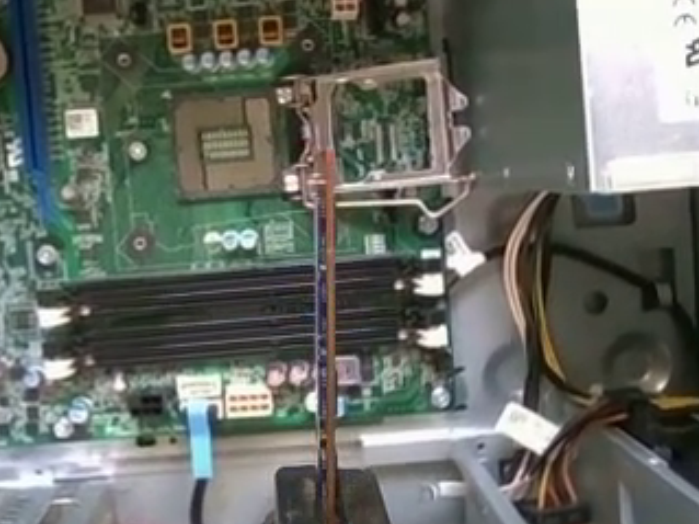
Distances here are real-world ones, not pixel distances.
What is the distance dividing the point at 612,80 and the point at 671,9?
0.073 feet

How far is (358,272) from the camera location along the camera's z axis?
1.161 feet

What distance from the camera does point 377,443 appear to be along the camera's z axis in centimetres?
37.2

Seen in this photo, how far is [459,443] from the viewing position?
1.197ft

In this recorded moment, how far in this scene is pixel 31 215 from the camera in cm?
34.5

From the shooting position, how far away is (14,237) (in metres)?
0.345

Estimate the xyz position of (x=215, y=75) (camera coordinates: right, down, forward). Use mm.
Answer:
(-54, -76, 346)

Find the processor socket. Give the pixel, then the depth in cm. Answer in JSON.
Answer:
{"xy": [231, 143], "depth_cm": 34.8}

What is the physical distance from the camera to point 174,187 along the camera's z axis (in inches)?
13.72

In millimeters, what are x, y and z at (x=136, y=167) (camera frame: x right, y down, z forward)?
(-87, -39, 347)

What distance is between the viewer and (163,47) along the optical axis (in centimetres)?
34.3

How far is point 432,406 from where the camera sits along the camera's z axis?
0.369 m

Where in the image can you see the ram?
(321, 332)

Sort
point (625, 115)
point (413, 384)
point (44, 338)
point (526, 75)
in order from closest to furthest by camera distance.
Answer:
point (625, 115) → point (526, 75) → point (44, 338) → point (413, 384)

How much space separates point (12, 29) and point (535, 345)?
0.812ft

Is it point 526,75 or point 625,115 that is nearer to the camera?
point 625,115

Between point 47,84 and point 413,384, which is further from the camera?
point 413,384

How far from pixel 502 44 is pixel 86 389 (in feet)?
0.698

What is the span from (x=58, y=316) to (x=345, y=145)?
0.134m
